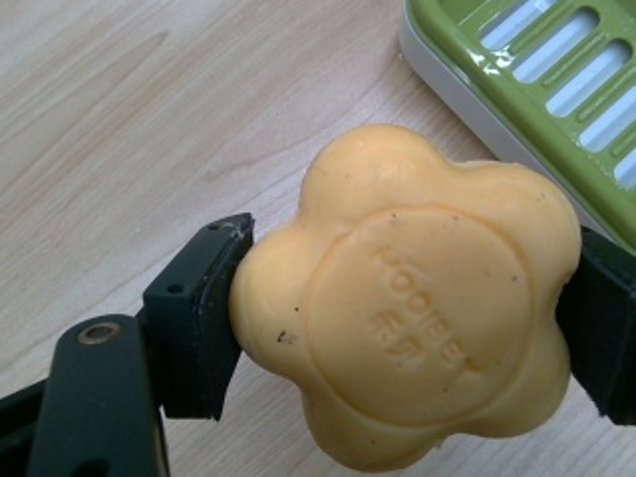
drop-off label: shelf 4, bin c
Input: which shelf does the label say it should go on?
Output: shelf 4
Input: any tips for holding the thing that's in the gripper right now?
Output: grip it gently but firmly, it could slip
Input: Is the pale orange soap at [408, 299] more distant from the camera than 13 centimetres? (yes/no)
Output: No.
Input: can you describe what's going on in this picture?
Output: a black gripper is holding a yellow-orange, flower-shaped bar of soap with raised lettering on it. below is a light wood-look surface, and a green and white slotted dish sits at the top right.
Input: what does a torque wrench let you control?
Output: how tightly a bolt or nut is turned
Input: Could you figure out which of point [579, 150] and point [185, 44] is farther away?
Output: point [185, 44]
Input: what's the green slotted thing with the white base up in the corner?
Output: it looks like a soap dish with a draining top.
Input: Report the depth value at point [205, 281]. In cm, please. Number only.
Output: 7.3
